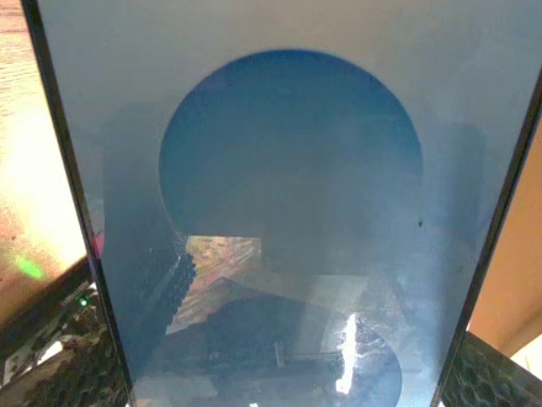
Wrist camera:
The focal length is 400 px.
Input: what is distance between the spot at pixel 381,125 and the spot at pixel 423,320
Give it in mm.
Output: 42 mm.
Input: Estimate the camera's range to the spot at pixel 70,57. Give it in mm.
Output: 62 mm.
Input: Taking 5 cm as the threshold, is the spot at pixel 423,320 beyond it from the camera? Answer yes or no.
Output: Yes.
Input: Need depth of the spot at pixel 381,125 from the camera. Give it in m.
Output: 0.065 m.
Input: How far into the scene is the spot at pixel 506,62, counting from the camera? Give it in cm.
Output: 5.9 cm.
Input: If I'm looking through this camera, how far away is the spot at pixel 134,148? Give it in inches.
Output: 2.7 in.
